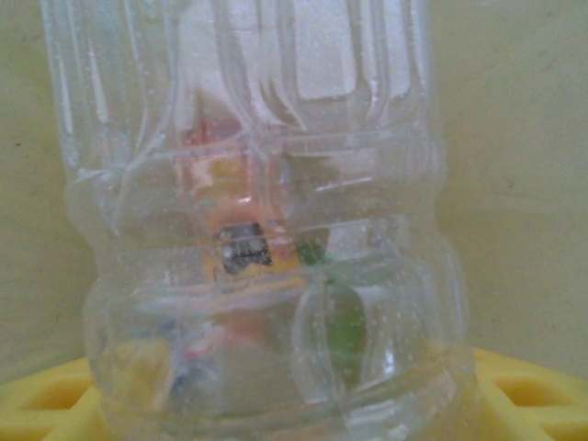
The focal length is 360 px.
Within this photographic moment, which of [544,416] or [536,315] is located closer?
[544,416]

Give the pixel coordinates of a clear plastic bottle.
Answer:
(267,239)

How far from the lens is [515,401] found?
2.79 inches

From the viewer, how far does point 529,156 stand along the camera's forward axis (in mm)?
137

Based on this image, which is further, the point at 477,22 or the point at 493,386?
the point at 477,22

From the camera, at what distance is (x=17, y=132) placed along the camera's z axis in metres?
0.174

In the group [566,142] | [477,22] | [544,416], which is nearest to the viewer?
[544,416]

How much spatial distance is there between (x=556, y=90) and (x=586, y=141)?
21mm

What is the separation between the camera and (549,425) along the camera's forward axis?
0.057 meters

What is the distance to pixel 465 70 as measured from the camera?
15.6cm

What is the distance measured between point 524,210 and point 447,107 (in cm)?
5.9

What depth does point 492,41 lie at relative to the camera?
0.143 meters

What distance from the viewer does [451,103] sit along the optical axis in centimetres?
16.6

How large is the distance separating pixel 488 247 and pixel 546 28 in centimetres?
8.5

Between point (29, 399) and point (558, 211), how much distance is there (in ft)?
0.530

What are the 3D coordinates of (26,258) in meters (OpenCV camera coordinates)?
(-0.133, 0.019, 0.181)

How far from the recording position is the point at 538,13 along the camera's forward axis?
0.421 ft

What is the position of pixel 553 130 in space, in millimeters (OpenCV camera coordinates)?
(96, -33, 129)
